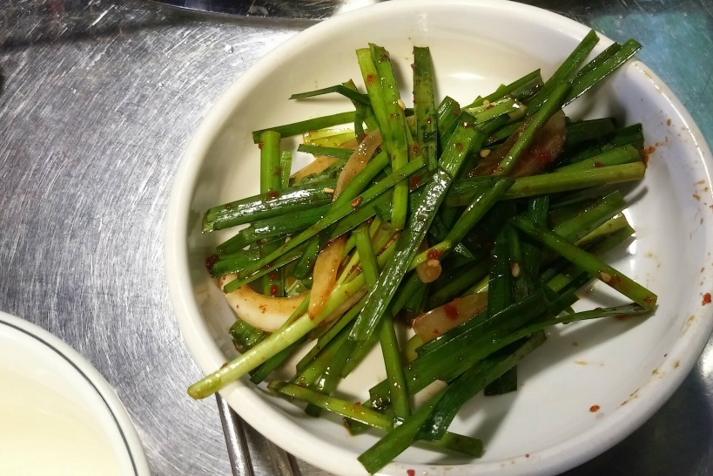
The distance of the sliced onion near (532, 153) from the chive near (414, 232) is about 1.4 inches.
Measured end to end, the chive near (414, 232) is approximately 2.2 inches.
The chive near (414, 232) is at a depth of 6.2 inches.
